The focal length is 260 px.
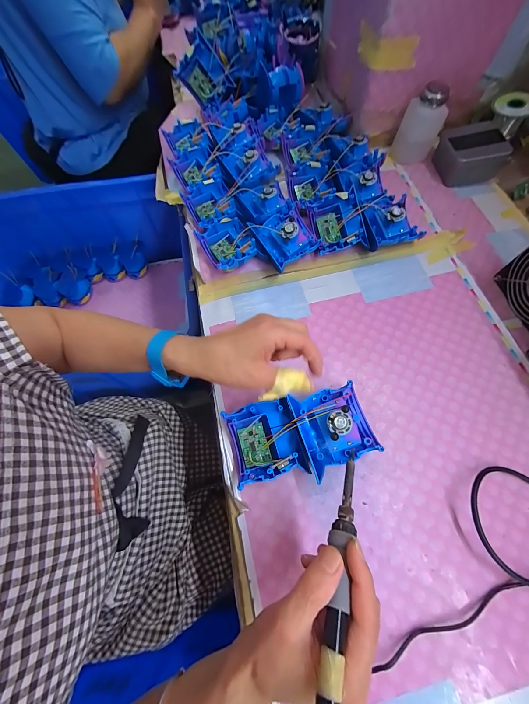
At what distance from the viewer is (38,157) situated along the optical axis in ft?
3.046

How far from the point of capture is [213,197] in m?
0.435

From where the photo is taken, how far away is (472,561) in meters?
0.269

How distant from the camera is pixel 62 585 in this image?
190 mm

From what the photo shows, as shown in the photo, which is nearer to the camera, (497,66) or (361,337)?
(361,337)

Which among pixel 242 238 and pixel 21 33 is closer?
pixel 242 238

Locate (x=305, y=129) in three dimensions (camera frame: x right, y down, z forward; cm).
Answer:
(7.2, -39.5, 46.7)

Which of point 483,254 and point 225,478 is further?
point 483,254

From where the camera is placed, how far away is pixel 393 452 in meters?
0.308

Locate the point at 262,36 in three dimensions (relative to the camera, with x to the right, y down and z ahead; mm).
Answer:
(-3, -566, 472)

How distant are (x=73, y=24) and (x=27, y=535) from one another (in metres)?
0.869

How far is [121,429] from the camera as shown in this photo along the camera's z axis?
0.391 m

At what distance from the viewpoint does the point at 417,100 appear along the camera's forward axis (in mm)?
429

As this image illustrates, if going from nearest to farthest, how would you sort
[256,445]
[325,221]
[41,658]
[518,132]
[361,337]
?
[41,658]
[256,445]
[361,337]
[325,221]
[518,132]

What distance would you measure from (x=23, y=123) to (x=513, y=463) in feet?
4.911

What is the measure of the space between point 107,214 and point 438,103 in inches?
29.93

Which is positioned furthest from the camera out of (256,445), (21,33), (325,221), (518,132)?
(21,33)

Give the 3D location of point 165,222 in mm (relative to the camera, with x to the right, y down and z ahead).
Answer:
(-282, -370, 753)

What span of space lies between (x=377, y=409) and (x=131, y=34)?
95.5 cm

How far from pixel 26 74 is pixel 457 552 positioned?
1.179 metres

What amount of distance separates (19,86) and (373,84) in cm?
82.5

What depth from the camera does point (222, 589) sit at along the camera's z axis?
40.3cm

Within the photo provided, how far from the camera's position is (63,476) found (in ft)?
0.688
